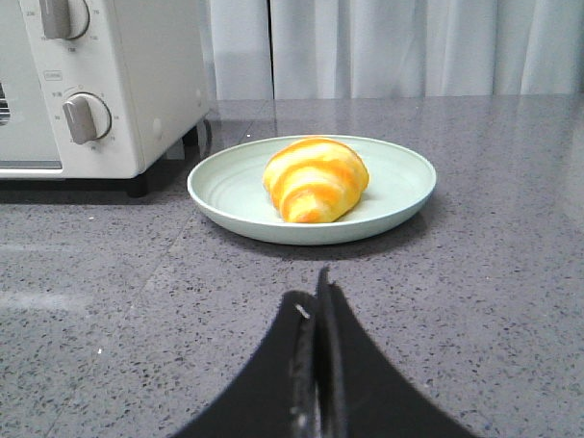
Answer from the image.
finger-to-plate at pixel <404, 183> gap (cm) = 30.1
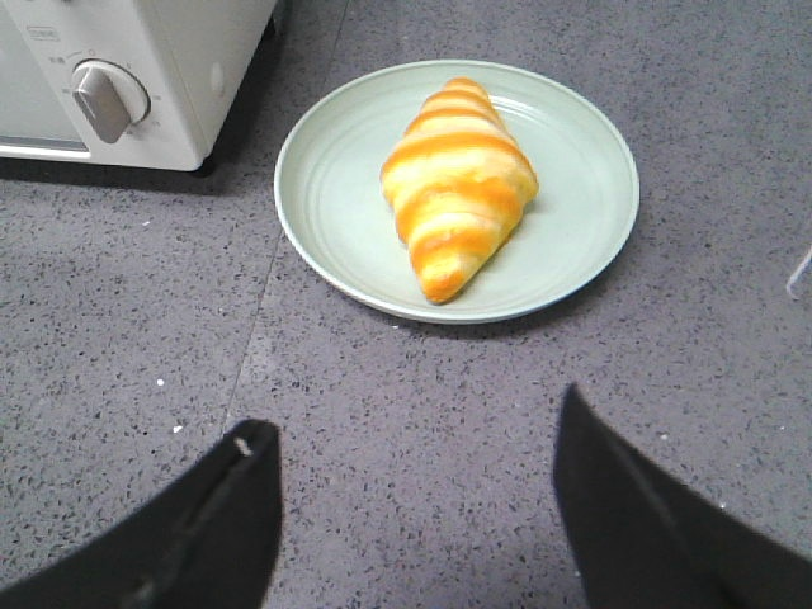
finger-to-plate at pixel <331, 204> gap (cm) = 26.0
